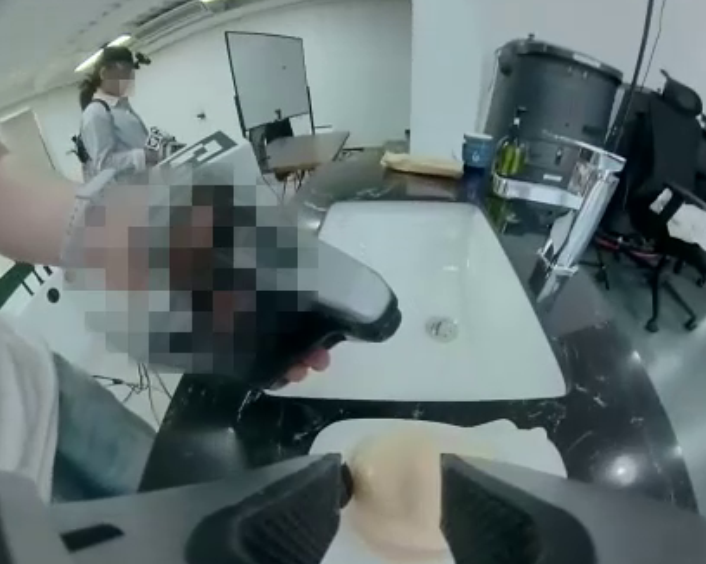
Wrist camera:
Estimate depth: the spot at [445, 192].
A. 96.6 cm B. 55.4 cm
B

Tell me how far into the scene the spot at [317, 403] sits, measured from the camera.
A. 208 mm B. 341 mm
A

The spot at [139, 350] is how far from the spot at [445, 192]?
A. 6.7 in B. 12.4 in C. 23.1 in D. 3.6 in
C

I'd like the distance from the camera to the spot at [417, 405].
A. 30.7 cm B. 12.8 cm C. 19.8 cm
C

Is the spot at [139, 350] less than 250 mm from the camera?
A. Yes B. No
A

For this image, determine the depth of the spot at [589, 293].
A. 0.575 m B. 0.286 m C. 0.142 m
B

